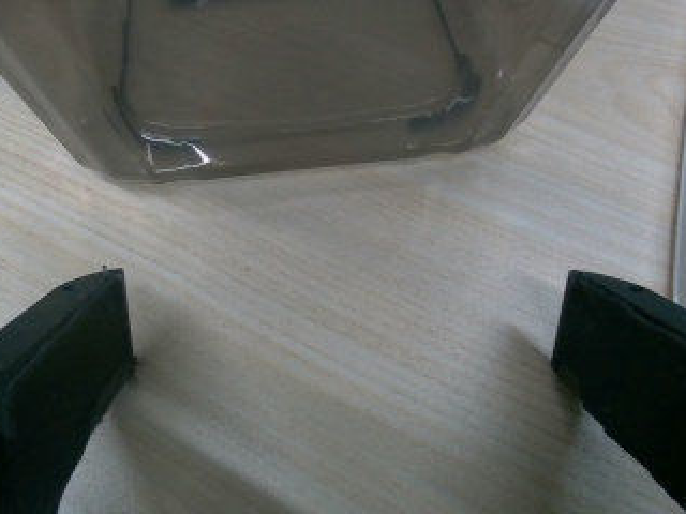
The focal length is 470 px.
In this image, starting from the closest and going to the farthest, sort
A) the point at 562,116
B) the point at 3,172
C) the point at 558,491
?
the point at 558,491, the point at 3,172, the point at 562,116

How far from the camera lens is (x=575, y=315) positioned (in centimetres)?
8.5

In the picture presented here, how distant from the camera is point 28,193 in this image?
0.112 m

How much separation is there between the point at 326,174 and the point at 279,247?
0.025 m

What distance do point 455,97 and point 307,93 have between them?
0.042 meters

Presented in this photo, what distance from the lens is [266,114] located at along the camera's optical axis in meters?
0.127

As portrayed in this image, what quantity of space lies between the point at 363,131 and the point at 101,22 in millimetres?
83

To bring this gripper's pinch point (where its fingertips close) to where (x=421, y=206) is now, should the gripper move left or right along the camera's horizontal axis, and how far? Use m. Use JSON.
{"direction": "right", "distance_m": 0.021}

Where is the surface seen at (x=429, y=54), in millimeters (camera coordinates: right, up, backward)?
(26, 61, -141)

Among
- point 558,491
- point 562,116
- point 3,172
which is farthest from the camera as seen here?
point 562,116

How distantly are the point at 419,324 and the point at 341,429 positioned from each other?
28 mm

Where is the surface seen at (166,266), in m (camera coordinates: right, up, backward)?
(-0.041, -0.002, -0.106)

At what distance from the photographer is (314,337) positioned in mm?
101

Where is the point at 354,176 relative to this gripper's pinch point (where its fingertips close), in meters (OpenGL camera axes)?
(0.004, 0.027, -0.009)

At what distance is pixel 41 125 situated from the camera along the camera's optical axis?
0.122 m

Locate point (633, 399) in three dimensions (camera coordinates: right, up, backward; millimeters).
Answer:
(43, -21, -74)

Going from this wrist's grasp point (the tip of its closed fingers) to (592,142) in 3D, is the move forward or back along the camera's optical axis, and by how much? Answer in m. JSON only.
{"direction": "forward", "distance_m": 0.021}

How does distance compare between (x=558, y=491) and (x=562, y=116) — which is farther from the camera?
(x=562, y=116)

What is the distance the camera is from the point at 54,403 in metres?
0.057

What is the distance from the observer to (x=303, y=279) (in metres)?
0.107

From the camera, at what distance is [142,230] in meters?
0.110

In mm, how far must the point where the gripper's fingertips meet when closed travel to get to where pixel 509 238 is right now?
43

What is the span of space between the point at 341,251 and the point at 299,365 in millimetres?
29

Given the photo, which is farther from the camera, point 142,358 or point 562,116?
point 562,116

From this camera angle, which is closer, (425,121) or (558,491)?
(558,491)

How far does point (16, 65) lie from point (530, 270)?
0.374ft

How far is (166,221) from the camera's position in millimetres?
111
